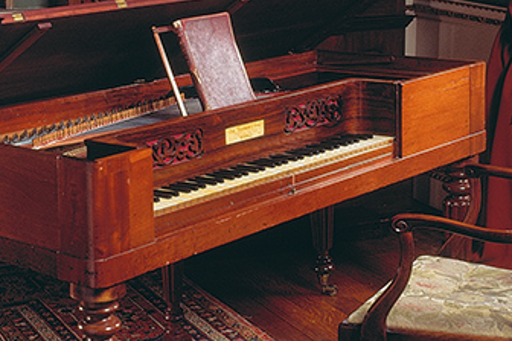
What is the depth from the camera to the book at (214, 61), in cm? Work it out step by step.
Opposite edges: (199, 16), (228, 105)
Real size across the view ~ 26.1 cm
Apparent size = sqrt((228 - 199)**2 + (105 - 16)**2) = 94 px
Focal length ~ 1100 px
Distance from the camera = focal length * real size / apparent size = 1100 * 26.1 / 94 = 305.4 cm
